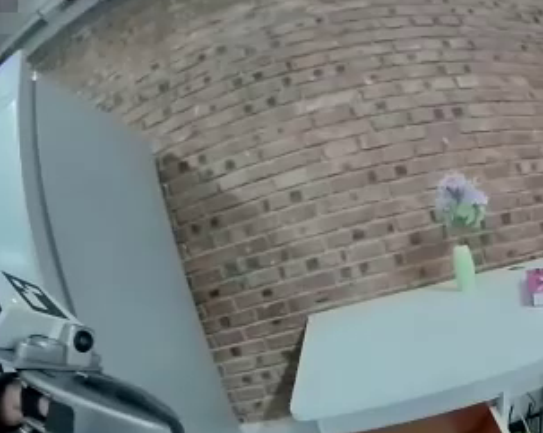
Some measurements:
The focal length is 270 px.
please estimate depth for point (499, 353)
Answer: 298 mm
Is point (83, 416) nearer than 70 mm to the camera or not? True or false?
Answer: false
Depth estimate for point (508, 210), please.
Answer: 872 mm
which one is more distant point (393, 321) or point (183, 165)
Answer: point (183, 165)
